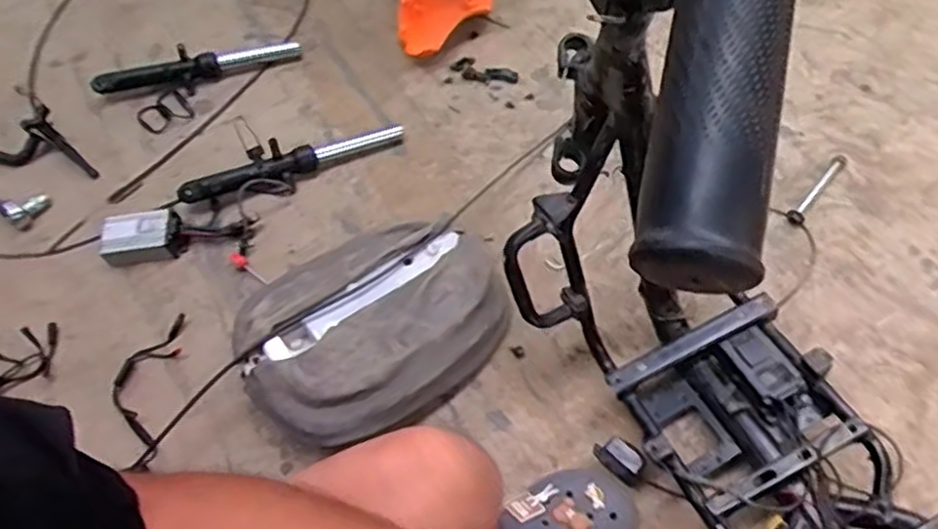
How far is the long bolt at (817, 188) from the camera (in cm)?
103.6
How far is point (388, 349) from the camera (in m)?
0.84
